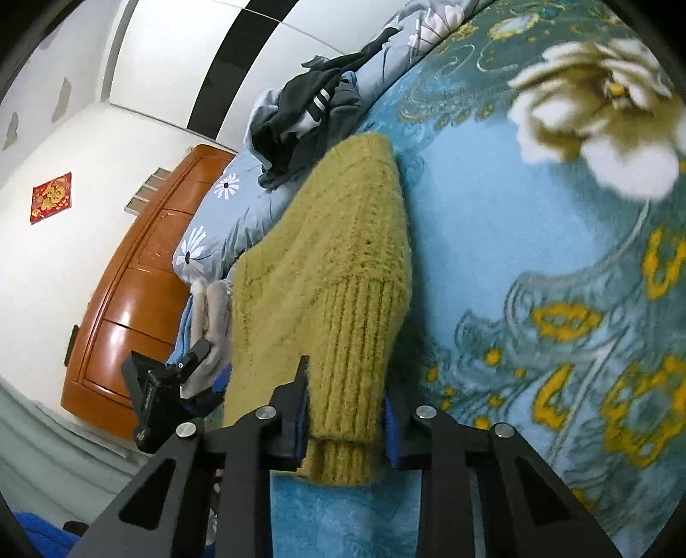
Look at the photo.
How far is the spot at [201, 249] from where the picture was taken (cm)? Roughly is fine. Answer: The spot at [201, 249] sits about 83 cm away.
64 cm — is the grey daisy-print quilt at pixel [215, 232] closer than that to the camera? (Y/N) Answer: N
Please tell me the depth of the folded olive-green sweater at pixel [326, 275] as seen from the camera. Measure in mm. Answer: 134 mm.
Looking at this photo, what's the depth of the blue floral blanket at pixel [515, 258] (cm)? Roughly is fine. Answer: 10 cm or so.
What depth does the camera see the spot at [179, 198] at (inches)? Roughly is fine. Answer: I'd say 46 in.
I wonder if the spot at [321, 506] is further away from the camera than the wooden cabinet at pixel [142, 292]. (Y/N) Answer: N
